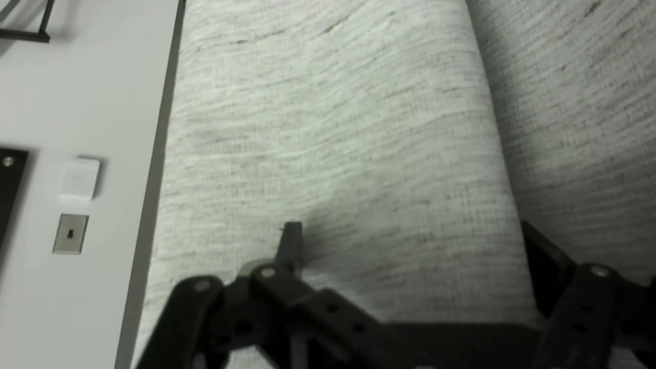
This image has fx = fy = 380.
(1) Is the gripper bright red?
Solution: No, the gripper is black.
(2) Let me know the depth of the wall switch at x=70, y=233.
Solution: 1.087m
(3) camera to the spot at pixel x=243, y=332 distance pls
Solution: 0.115m
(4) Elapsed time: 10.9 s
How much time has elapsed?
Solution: 10.9 seconds have elapsed.
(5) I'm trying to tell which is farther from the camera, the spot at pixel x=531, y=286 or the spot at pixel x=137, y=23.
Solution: the spot at pixel x=137, y=23
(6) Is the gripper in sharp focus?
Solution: No, it's a bit blurry
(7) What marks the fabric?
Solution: Fine, dark, uneven streaks
